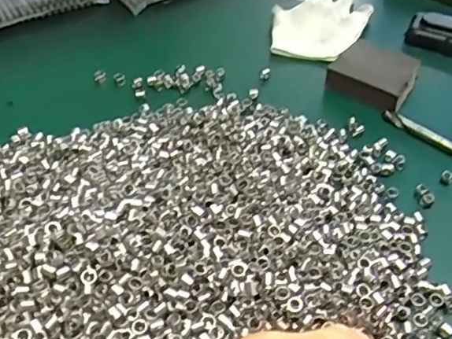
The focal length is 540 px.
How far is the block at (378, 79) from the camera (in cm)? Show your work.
Endpoints: (329, 64), (406, 97)
Physical size ≈ 8.7 cm
Size in pixels = sqrt((406 - 329)^2 + (97 - 64)^2) = 84 px
Distance = focal length * physical size / size in pixels = 540 * 8.7 / 84 = 55.9 cm
